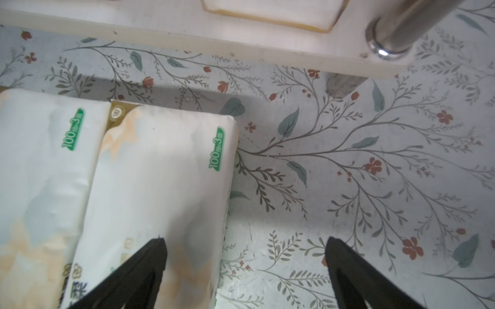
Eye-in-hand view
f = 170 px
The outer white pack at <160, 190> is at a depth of 10.9 centimeters.
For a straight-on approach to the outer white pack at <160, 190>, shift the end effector 5.4 centimeters left and 1.9 centimeters up.
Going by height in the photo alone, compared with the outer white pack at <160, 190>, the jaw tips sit lower.
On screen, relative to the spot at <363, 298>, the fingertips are higher.
